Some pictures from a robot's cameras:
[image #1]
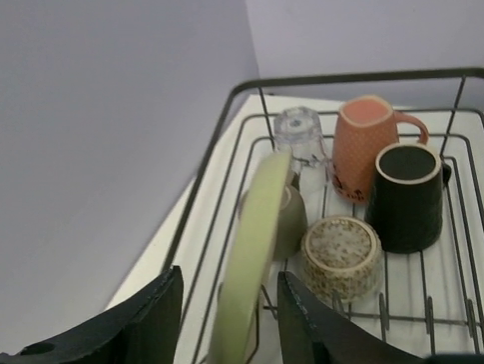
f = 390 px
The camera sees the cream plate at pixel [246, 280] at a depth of 151 mm.
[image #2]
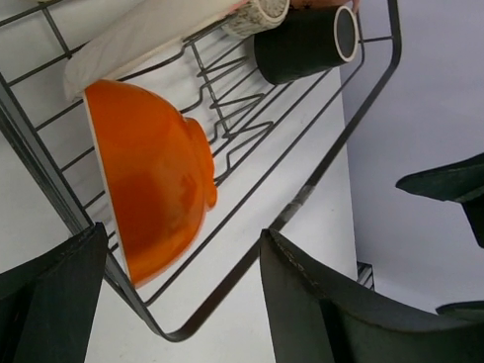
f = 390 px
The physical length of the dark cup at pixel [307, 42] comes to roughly 97 mm.
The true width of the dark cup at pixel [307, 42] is 60 mm.
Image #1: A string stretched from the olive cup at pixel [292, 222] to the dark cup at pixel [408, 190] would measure 99 mm.
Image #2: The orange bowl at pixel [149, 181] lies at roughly 172 mm from the camera.
